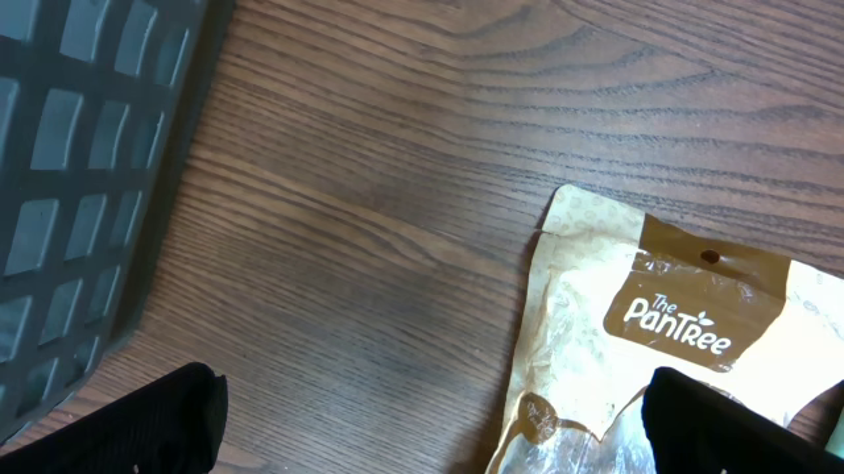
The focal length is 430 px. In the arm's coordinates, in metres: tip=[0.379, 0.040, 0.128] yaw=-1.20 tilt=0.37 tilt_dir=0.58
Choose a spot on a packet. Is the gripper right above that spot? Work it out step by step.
Packet: pixel (652, 296)
Where the gripper would land: (442, 278)
Offset right in the image ≈ 0.100 m
Offset up in the image ≈ -0.003 m
Image right, in the arm's axes = (cos(yaw), sin(yaw)) = (cos(-1.20), sin(-1.20)) = (0.362, -0.932)
Image up, in the arm's axes = (-sin(yaw), cos(yaw)) = (0.932, 0.362)
Move = offset right · image right + offset up · image up = 0.100 · (0.362, -0.932) + (-0.003) · (0.932, 0.362) = (0.033, -0.094) m
New position = tip + move = (0.379, 0.040) + (0.033, -0.094) = (0.412, -0.054) m
Length of the move = √(0.033² + (-0.094)²) = 0.100 m
Lined up (within 0.02 m)? 0.100 ≥ 0.02, so no
